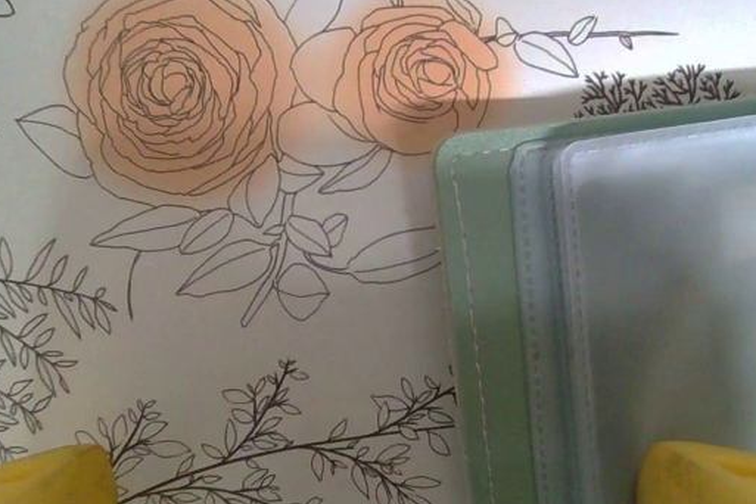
in gripper frame, up/down to the sage-green card holder at [652, 264]? Use centimeters. Answer: 3.3 centimeters up
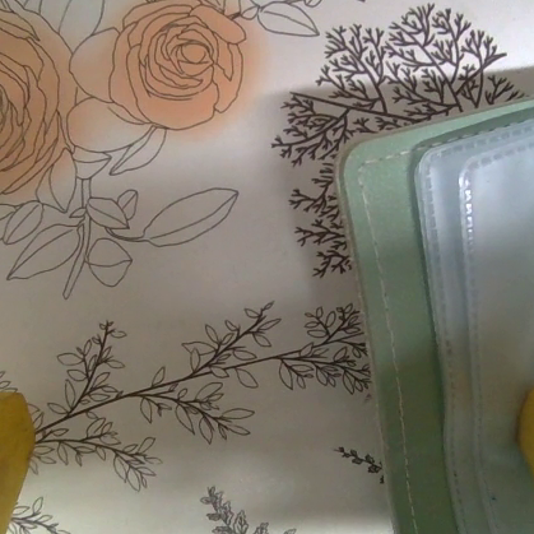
in gripper frame, up/down to the sage-green card holder at [377, 168]? Use centimeters. Answer: 4.4 centimeters up
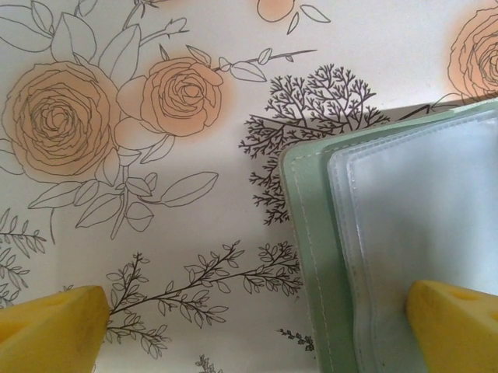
in gripper frame, up/down to the green card holder at [303, 162]? Use centimeters. Answer: 4.0 centimeters up
